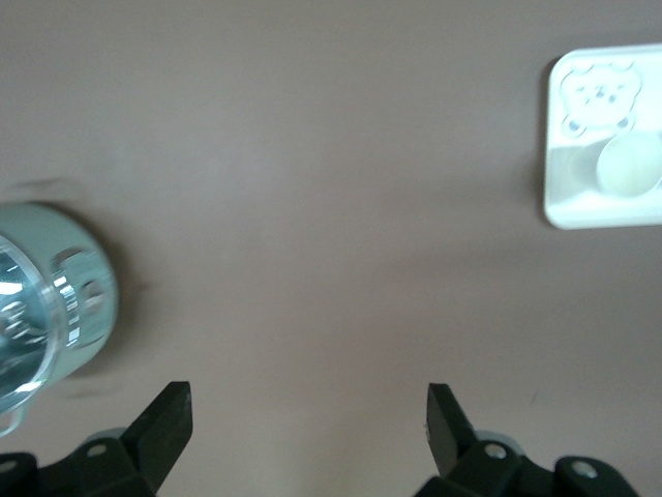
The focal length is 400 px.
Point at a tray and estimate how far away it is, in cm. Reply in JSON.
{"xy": [578, 202], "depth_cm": 53.1}
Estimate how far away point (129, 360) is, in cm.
59.6
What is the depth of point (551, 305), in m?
0.564
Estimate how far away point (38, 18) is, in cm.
50.9
